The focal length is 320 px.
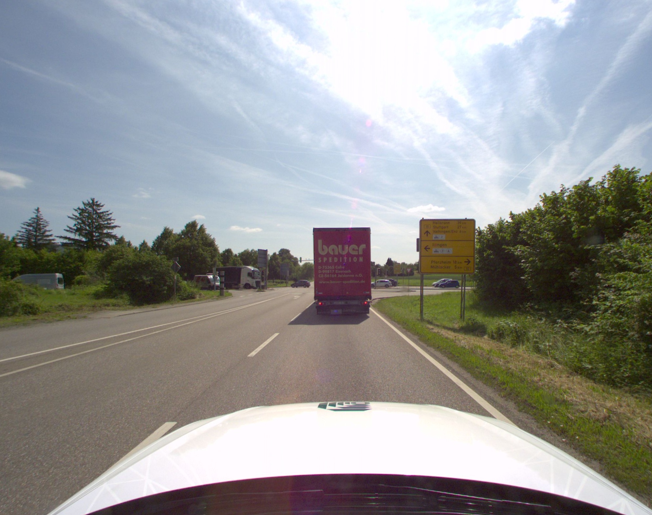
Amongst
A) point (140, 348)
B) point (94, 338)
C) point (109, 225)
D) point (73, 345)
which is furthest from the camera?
point (109, 225)

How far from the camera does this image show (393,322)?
11642 mm

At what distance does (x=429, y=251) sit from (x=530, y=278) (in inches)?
172

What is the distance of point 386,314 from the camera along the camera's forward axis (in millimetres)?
14331

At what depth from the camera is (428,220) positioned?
1476cm

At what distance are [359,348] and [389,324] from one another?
419cm

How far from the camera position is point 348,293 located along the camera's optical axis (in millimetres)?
13963

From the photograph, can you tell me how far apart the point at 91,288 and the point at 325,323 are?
30311 mm

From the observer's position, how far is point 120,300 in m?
24.9

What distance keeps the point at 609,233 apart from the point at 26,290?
24.7m

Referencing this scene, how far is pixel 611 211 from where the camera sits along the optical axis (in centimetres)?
909

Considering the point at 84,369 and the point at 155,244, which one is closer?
the point at 84,369

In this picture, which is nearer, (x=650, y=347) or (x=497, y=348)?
(x=650, y=347)

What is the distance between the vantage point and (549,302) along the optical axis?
1194 cm

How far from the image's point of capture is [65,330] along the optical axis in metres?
10.6

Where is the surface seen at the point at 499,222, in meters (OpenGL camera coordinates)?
(8.67, 1.68, -15.66)

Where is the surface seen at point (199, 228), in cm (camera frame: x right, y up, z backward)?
(-1778, 389, -4619)

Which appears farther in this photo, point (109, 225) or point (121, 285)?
point (109, 225)

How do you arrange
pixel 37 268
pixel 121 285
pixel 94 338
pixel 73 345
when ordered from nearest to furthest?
pixel 73 345 → pixel 94 338 → pixel 121 285 → pixel 37 268

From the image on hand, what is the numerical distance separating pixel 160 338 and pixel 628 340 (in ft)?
35.1

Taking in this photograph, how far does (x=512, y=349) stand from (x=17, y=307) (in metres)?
21.5

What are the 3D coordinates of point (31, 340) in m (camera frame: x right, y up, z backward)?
(-7.92, -2.24, -8.78)

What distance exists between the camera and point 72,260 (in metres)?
46.2
